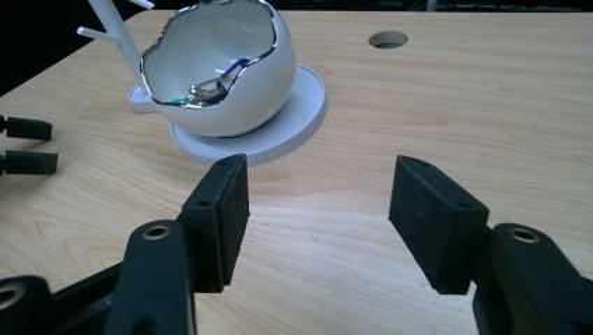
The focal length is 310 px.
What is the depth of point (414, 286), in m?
0.187
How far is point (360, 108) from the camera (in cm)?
30.9
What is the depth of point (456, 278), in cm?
7.8
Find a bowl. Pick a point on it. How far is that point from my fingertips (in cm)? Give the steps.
Where the fingertips would meet: at (320, 185), depth ≈ 11.2 cm
Bowl: at (218, 60), depth ≈ 32.5 cm
Forward = object depth − fingertip depth = 32.5 − 11.2 = 21.3 cm
Right of the fingertips ≈ -9.1 cm
Down from the fingertips ≈ -12.1 cm
Straight-line distance = √(forward² + right² + down²) = √(21.3² + (-9.1)² + (-12.1)²) = 26.1 cm
